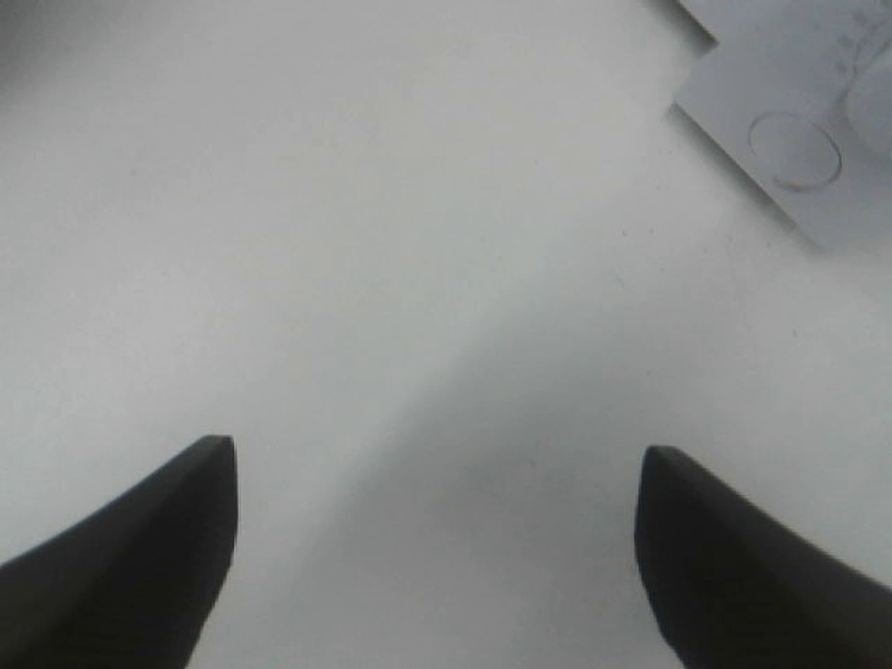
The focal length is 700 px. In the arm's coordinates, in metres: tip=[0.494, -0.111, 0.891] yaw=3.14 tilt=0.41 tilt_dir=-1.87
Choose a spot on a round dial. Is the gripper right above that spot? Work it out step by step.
Round dial: pixel (795, 147)
Going straight down, the gripper lands at: (387, 403)
Error right in the image ≈ 0.145 m
Error up in the image ≈ 0.095 m
Image right, in the arm's axes = (cos(yaw), sin(yaw)) = (cos(3.14), sin(3.14)) = (-1.000, 0.002)
Image up, in the arm's axes = (-sin(yaw), cos(yaw)) = (-0.002, -1.000)
Move = error right × image right + error up × image up = 0.145 × (-1.000, 0.002) + 0.095 × (-0.002, -1.000) = (-0.145, -0.095) m
Target = tip + move = (0.494, -0.111) + (-0.145, -0.095) = (0.349, -0.206) m
Distance to move = √((-0.145)² + (-0.095)²) = 0.173 m
Lined up (within 0.02 m)? 0.173 ≥ 0.02, so no
